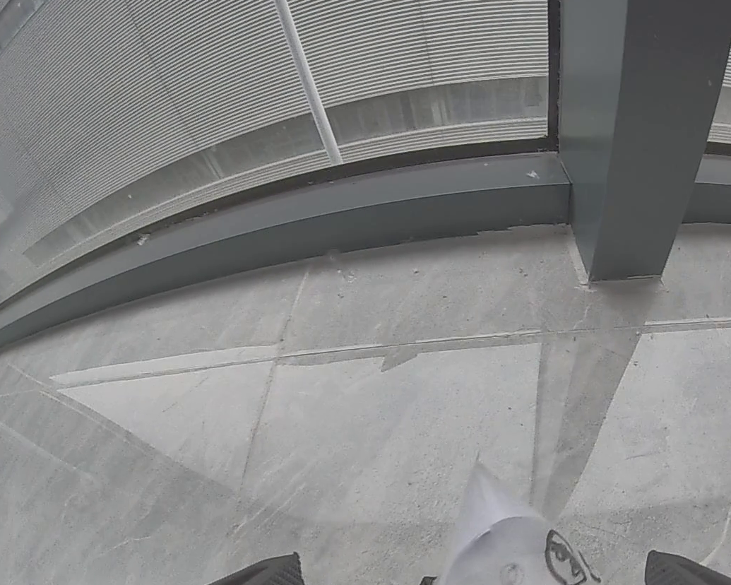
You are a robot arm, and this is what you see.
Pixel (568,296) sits 25.0 cm from the camera.
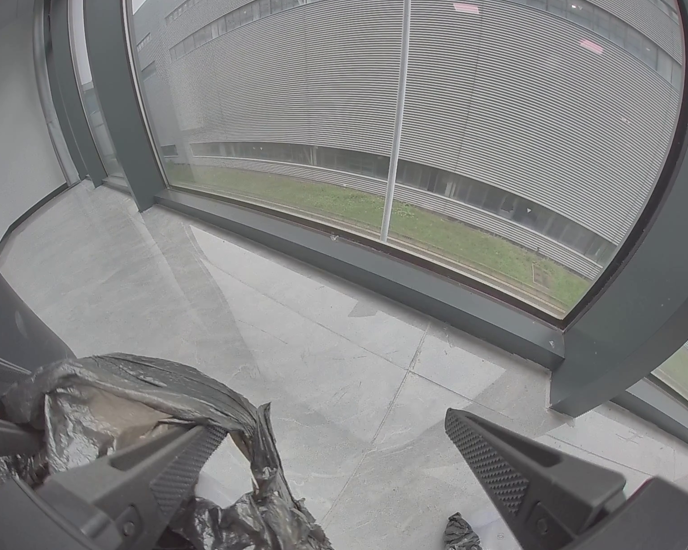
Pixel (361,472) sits 23.4 cm from the camera.
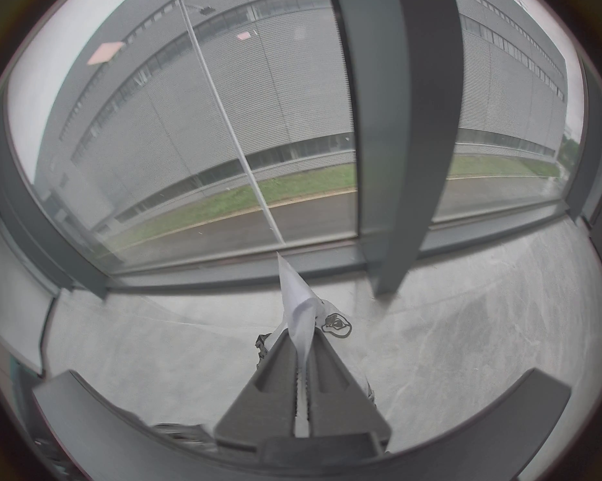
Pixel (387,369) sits 27.7 cm from the camera.
